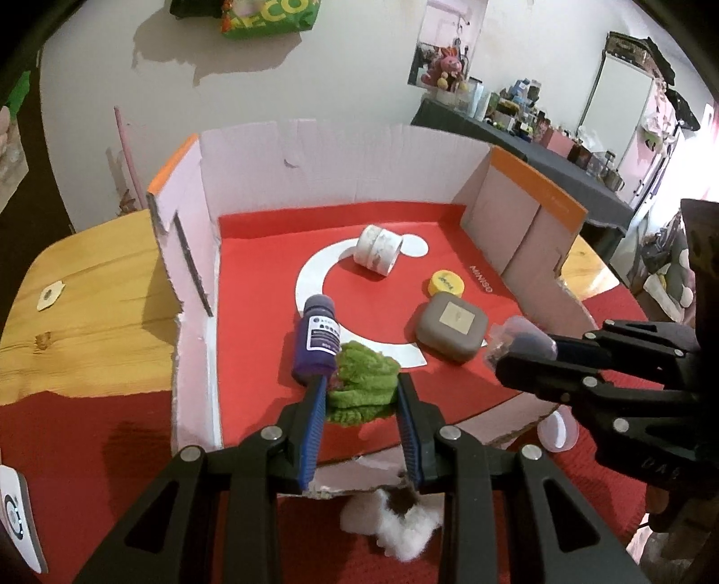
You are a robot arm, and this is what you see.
I need the actual distance from point (185, 104) to point (192, 245), not the on-screen one. (in m) Reply in plain English.
Answer:
The direct distance between point (185, 104) and point (192, 245) works out to 1.123 meters.
Does the gap between the lens and point (383, 535) exceed 0.25 meters? Answer yes or no.
Answer:
No
I need to know which of point (197, 179) and point (185, 104) is farther from the camera. Reply in plain English.
Answer:
When point (197, 179) and point (185, 104) are compared by camera distance, the farther is point (185, 104).
Which sits closer to the camera, point (525, 437) or point (308, 526), in this frame? Reply in plain English.
Answer:
Between point (525, 437) and point (308, 526), the one that comes first in depth is point (308, 526).
Give the depth of point (192, 245) relative to the camera. (in m) Reply in plain English.
Answer:
The distance from the camera to point (192, 245) is 0.147 meters.
How much is the distance from point (525, 437) to point (197, 179)? (in m) Reply in plain English.
Answer:
The actual distance between point (525, 437) and point (197, 179) is close to 0.302 meters.
